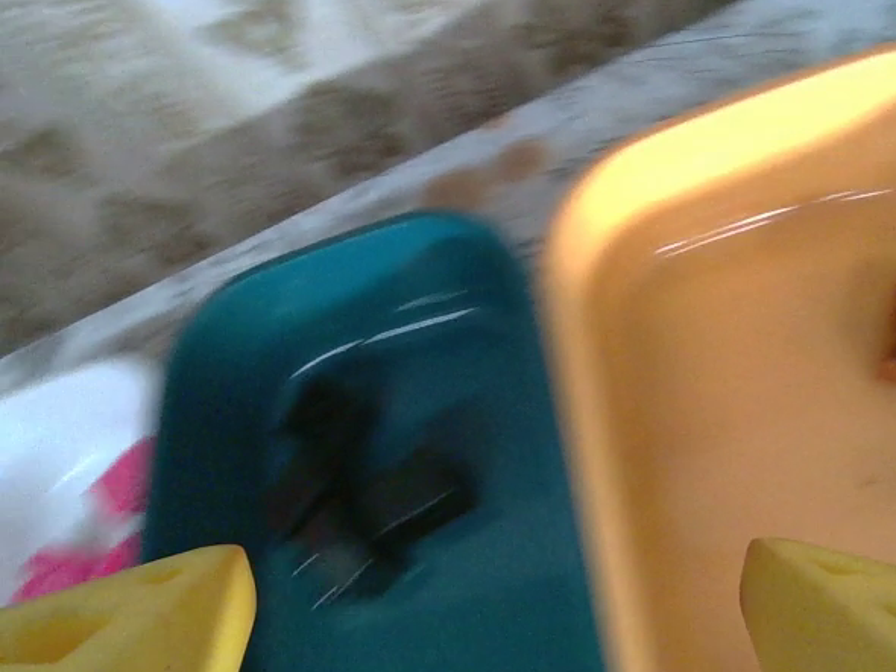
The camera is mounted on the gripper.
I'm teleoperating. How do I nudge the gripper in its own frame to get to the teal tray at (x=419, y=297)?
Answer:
left 3.1 centimeters, then down 2.2 centimeters, then forward 18.3 centimeters
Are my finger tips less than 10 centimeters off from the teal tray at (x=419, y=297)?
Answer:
no
